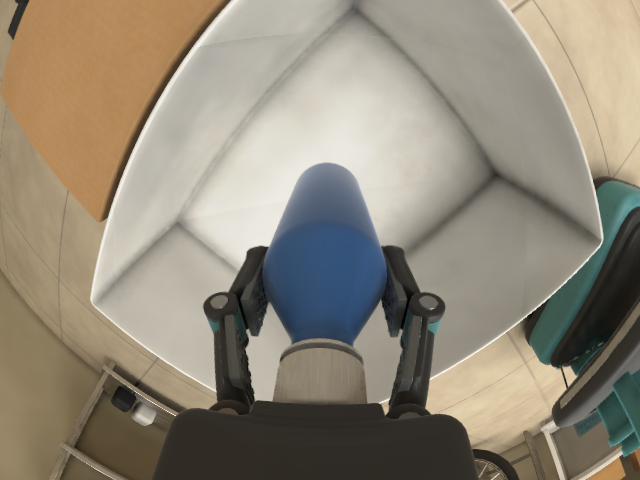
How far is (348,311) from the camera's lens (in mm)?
90

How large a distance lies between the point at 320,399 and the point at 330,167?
0.176 m

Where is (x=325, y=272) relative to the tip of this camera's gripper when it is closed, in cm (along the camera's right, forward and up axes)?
(-0.1, -4.0, 0.7)

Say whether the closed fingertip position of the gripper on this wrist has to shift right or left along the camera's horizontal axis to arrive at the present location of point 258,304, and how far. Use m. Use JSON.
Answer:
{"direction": "left", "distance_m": 0.030}

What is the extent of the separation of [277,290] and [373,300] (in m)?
0.039

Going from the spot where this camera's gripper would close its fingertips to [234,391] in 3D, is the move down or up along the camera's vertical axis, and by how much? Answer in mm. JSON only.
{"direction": "down", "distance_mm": 29}

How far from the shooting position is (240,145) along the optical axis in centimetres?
39.7

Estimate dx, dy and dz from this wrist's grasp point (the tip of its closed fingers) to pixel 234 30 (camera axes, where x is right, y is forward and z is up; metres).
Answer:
(-0.063, 0.002, 0.167)

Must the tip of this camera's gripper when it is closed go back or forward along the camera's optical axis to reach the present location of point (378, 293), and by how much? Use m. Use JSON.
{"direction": "back", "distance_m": 0.026}

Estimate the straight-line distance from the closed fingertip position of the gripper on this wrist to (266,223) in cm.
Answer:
34.6

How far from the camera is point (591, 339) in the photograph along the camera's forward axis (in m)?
0.371

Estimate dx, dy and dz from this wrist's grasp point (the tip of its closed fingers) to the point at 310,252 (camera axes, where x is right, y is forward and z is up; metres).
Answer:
(-0.006, -0.034, 0.014)

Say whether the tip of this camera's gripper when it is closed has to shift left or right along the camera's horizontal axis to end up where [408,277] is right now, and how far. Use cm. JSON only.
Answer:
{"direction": "right", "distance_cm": 3.7}

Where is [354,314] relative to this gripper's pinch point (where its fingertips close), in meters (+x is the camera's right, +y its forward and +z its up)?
(0.010, -0.044, -0.007)

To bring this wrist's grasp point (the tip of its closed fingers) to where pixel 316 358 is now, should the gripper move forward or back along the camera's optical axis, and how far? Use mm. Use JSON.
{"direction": "back", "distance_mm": 67}

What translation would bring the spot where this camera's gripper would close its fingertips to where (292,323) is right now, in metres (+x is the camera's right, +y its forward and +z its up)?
(-0.012, -0.045, -0.011)

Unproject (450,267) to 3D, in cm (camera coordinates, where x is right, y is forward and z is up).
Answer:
(19.7, 36.2, -4.1)

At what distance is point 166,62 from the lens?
0.514ft

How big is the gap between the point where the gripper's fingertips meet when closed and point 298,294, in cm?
4.3

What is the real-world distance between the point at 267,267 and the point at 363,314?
0.046 metres
